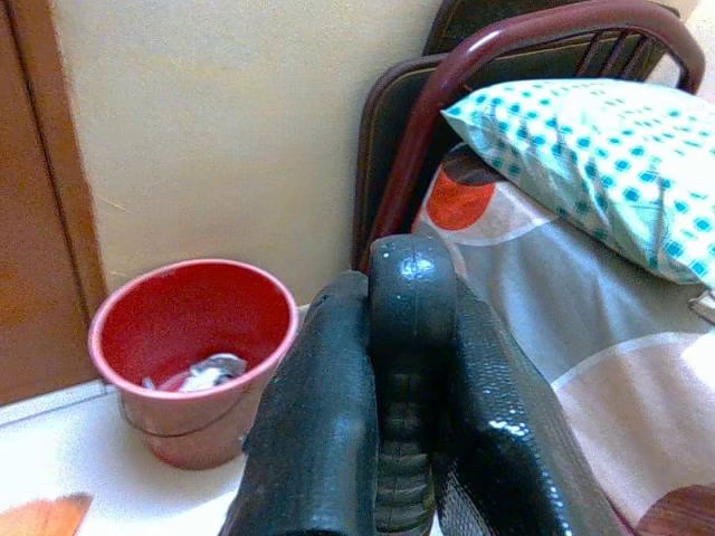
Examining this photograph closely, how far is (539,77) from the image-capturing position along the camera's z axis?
29.48 inches

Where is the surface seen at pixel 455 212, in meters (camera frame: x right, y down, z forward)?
(0.146, -0.075, 0.687)

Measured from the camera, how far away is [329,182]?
32.28 inches

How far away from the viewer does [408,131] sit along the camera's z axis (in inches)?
27.58

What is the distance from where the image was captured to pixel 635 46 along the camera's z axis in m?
0.83

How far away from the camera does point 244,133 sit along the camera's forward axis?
0.68m

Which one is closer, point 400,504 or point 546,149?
point 400,504

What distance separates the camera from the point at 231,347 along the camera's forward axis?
34.58 inches

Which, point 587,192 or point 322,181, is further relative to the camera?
point 322,181

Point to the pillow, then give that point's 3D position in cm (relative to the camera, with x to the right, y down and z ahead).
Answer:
(592, 156), at (27.5, -12.4, 53.5)

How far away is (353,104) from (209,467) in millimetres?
661

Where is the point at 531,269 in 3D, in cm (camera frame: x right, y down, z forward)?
(22.7, 0.9, 60.0)

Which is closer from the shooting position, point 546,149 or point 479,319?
point 479,319

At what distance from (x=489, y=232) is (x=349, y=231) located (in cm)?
34.6

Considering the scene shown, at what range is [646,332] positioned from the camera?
0.50 m

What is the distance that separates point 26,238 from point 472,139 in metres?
0.64

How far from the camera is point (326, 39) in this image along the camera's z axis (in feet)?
2.13

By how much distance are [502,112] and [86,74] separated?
52.2cm
